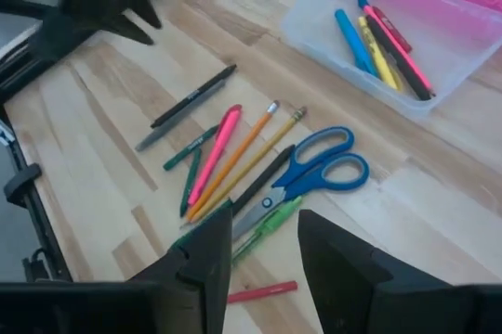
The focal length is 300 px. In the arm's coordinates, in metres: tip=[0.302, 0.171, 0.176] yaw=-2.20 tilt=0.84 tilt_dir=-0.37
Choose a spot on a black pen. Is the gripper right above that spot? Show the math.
Black pen: pixel (229, 70)
Where the gripper would land: (304, 275)
Offset right in the image: about -0.078 m
Offset up in the image: about 0.272 m
Image right, in the arm's axes = (cos(yaw), sin(yaw)) = (cos(-2.20), sin(-2.20)) = (-0.589, -0.808)
Image up, in the arm's axes = (-sin(yaw), cos(yaw)) = (0.808, -0.589)
Move = offset right * image right + offset up * image up = -0.078 * (-0.589, -0.808) + 0.272 * (0.808, -0.589) = (0.266, -0.097) m
Target = tip + move = (0.302, 0.171) + (0.266, -0.097) = (0.568, 0.074) m
Distance to move = sqrt(0.266^2 + (-0.097)^2) = 0.283 m
Lined up (within 0.02 m)? 0.283 >= 0.02, so no
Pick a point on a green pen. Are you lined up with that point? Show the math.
Green pen: pixel (280, 214)
Where the gripper would land: (304, 275)
Offset right in the image: about -0.019 m
Offset up in the image: about 0.059 m
Image right, in the arm's axes = (cos(yaw), sin(yaw)) = (cos(-2.20), sin(-2.20)) = (-0.589, -0.808)
Image up, in the arm's axes = (-sin(yaw), cos(yaw)) = (0.808, -0.589)
Move = offset right * image right + offset up * image up = -0.019 * (-0.589, -0.808) + 0.059 * (0.808, -0.589) = (0.059, -0.019) m
Target = tip + move = (0.302, 0.171) + (0.059, -0.019) = (0.361, 0.152) m
Distance to move = sqrt(0.059^2 + (-0.019)^2) = 0.062 m
Lined up (within 0.02 m)? 0.062 >= 0.02, so no
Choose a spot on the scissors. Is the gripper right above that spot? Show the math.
Scissors: pixel (303, 179)
Where the gripper would land: (304, 275)
Offset right in the image: about 0.007 m
Offset up in the image: about 0.096 m
Image right, in the arm's axes = (cos(yaw), sin(yaw)) = (cos(-2.20), sin(-2.20)) = (-0.589, -0.808)
Image up, in the arm's axes = (-sin(yaw), cos(yaw)) = (0.808, -0.589)
Move = offset right * image right + offset up * image up = 0.007 * (-0.589, -0.808) + 0.096 * (0.808, -0.589) = (0.073, -0.062) m
Target = tip + move = (0.302, 0.171) + (0.073, -0.062) = (0.375, 0.109) m
Distance to move = sqrt(0.073^2 + (-0.062)^2) = 0.096 m
Lined up (within 0.02 m)? 0.096 >= 0.02, so no
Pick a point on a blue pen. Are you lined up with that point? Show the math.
Blue pen: pixel (364, 64)
Where the gripper would land: (304, 275)
Offset right in the image: about 0.090 m
Offset up in the image: about 0.229 m
Image right, in the arm's axes = (cos(yaw), sin(yaw)) = (cos(-2.20), sin(-2.20)) = (-0.589, -0.808)
Image up, in the arm's axes = (-sin(yaw), cos(yaw)) = (0.808, -0.589)
Move = offset right * image right + offset up * image up = 0.090 * (-0.589, -0.808) + 0.229 * (0.808, -0.589) = (0.132, -0.208) m
Target = tip + move = (0.302, 0.171) + (0.132, -0.208) = (0.434, -0.037) m
Distance to move = sqrt(0.132^2 + (-0.208)^2) = 0.246 m
Lined up (within 0.02 m)? 0.246 >= 0.02, so no
